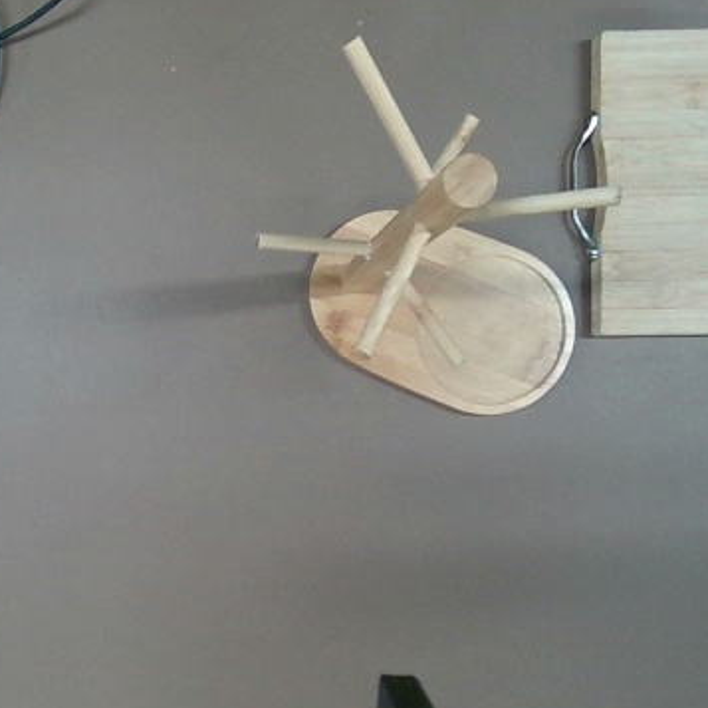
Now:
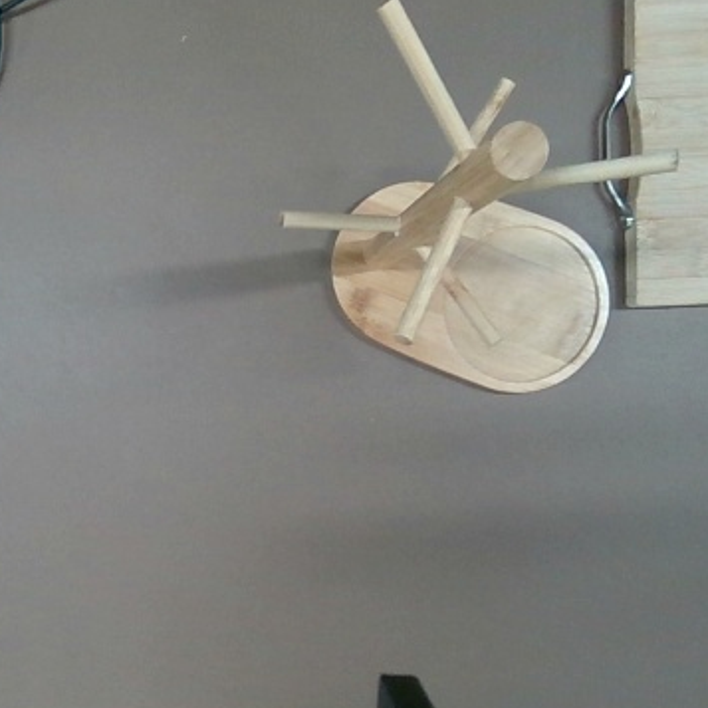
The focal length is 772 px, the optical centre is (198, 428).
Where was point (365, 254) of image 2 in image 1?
[341, 278]
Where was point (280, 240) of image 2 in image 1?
[262, 262]
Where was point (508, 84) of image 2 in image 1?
[473, 120]
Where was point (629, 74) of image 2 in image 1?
[595, 115]
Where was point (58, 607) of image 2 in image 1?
[36, 612]
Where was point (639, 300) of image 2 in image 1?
[604, 329]
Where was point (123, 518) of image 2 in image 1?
[102, 526]
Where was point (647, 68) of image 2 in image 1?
[612, 110]
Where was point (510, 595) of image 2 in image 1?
[477, 612]
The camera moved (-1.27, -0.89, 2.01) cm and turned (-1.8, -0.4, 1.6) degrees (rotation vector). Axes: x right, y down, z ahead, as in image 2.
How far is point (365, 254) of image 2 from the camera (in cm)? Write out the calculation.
Same point in image 1: (341, 278)
Lens distortion: small
Corrected for the turn = (341, 278) rotated by (1.8, 0.4, -1.6) degrees = (343, 248)
Parallax in x = 343 - 365 = -22 px
Pixels from centre = 343 - 198 = 145 px
Depth = (focal length · move right - pixels from centre · move ahead) / parallax = (772 · (-1.27) - 145 · 2.01) / (-22) = (-980.44 - 291.45) / (-22) = -1271.89 / (-22) = 57.8 cm
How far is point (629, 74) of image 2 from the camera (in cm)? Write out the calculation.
Same point in image 1: (595, 115)
Lens distortion: small
Corrected for the turn = (595, 115) rotated by (1.8, 0.4, -1.6) degrees = (598, 74)
Parallax in x = 598 - 629 = -31 px
Pixels from centre = 598 - 198 = 400 px
Depth = (focal length · move right - pixels from centre · move ahead) / parallax = (772 · (-1.27) - 400 · 2.01) / (-31) = (-980.44 - 804) / (-31) = -1784.44 / (-31) = 57.6 cm
